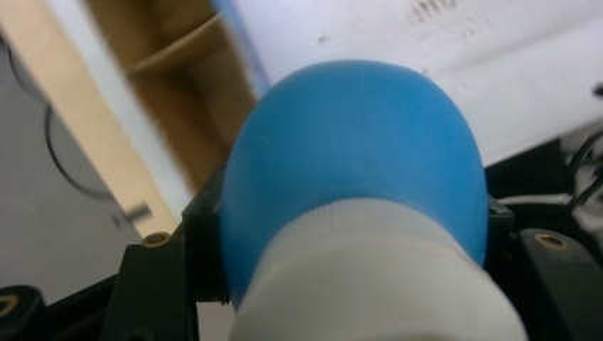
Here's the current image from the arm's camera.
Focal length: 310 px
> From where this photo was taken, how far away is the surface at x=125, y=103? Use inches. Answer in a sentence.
The camera sees the surface at x=125, y=103 at a depth of 17.0 in.
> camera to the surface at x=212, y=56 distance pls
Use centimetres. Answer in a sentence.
Looking through the camera, the surface at x=212, y=56 is about 39.9 cm away.
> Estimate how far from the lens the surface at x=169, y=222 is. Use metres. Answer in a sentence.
The surface at x=169, y=222 has a depth from the camera of 0.485 m.
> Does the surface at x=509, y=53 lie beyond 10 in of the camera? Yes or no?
yes
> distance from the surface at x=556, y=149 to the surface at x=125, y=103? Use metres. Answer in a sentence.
The straight-line distance between the surface at x=556, y=149 and the surface at x=125, y=103 is 0.624 m.
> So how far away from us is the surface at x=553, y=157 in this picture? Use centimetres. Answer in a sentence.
Measured from the camera, the surface at x=553, y=157 is 45.2 cm away.
